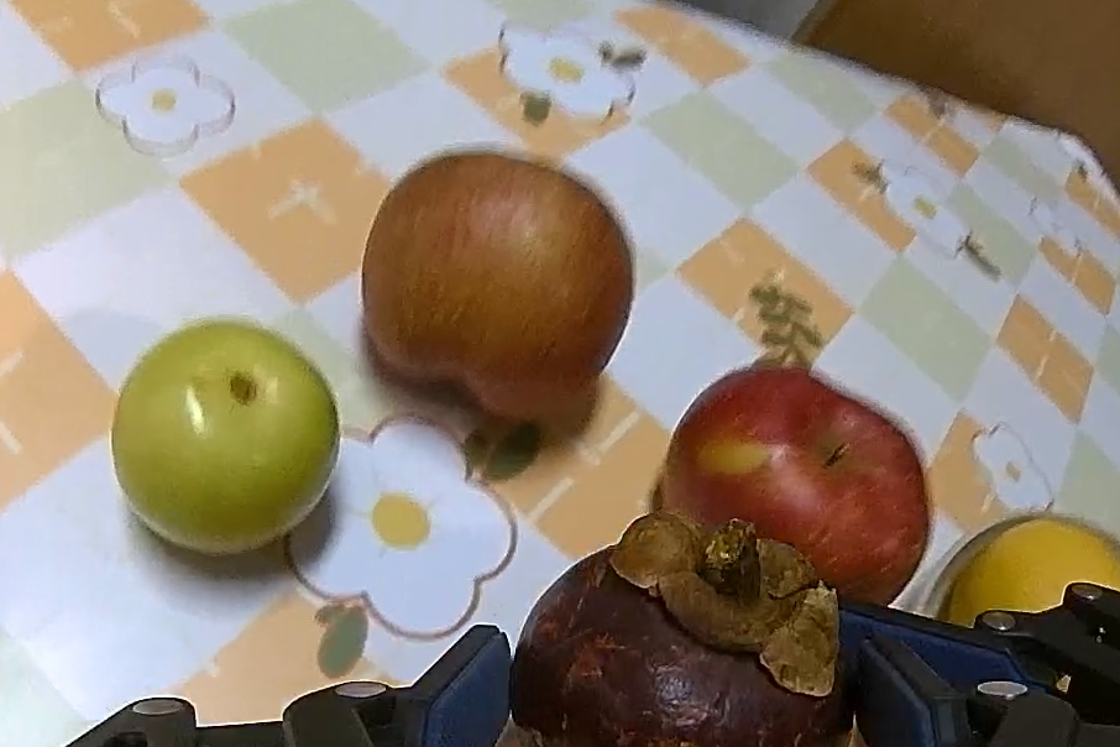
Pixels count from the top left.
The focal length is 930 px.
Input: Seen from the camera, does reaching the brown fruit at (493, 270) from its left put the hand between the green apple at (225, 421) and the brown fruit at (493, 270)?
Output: yes
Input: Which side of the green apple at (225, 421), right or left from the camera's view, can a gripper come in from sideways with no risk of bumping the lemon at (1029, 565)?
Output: left
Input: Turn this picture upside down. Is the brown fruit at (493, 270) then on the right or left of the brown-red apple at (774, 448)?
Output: right
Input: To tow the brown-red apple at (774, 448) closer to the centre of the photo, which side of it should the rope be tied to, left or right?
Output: left
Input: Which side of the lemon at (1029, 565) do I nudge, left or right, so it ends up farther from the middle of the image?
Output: left
